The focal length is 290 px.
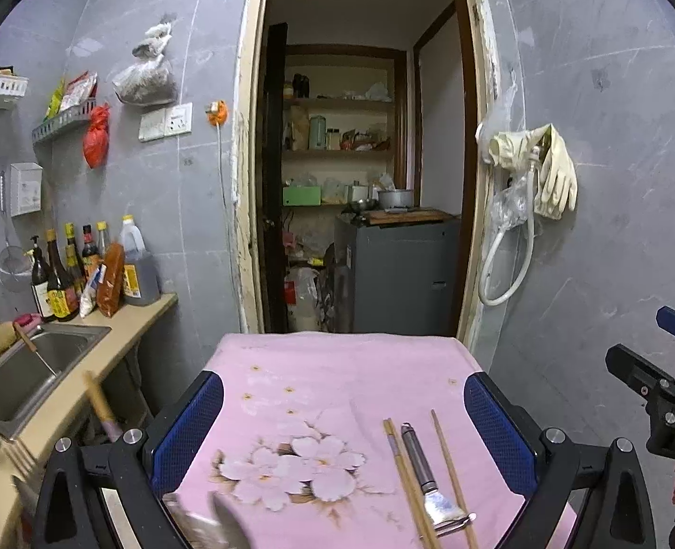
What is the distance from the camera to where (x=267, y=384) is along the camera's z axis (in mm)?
420

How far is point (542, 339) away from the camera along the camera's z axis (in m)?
0.67

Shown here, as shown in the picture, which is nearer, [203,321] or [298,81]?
[203,321]

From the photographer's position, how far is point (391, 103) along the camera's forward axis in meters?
1.76

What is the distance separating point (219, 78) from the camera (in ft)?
1.99

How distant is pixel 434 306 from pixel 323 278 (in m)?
0.77

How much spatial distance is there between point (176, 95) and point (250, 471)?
0.87 m

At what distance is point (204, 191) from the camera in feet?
2.30

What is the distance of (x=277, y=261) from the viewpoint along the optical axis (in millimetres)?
1577

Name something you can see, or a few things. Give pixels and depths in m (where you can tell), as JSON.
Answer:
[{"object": "steel sink", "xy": [23, 378]}, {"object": "pink flowered cloth", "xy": [330, 378], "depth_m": 0.444}, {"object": "open doorway", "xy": [363, 189], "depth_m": 1.930}, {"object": "hose", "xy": [530, 226], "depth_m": 0.640}, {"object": "wooden handle", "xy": [101, 404]}, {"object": "metal peeler", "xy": [424, 471], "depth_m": 0.263}]

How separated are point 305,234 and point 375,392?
1.75 m

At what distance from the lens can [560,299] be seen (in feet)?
1.99

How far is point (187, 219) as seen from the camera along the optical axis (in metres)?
0.72

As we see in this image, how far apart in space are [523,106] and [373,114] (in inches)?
56.54

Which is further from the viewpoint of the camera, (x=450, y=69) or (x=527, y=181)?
(x=450, y=69)

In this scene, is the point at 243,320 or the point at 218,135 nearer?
the point at 218,135

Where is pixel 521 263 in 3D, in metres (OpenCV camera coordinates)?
(0.564, -0.042, 0.765)

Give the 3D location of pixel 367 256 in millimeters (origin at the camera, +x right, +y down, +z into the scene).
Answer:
(120, -72, 1156)
